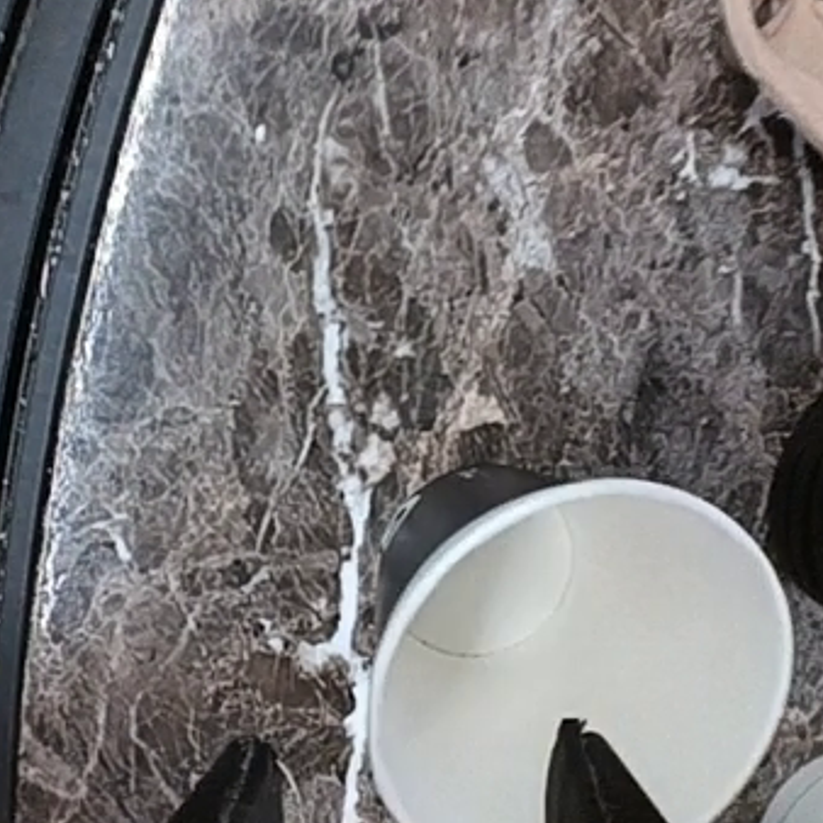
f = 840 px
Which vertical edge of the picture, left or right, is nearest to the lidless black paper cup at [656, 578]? right
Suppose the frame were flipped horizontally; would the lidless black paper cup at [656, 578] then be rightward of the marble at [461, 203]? no
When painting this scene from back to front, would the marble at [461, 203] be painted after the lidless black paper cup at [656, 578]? no
